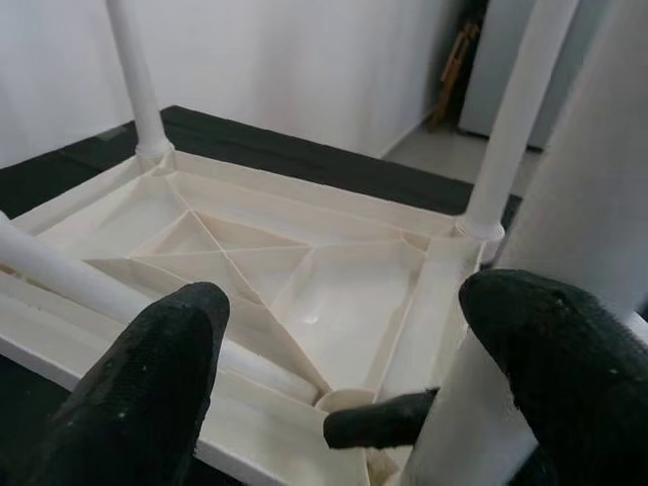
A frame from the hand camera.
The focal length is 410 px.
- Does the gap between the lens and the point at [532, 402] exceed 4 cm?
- yes
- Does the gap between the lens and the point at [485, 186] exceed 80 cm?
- no
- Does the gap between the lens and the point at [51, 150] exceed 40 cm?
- yes
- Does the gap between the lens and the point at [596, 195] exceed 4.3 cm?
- yes
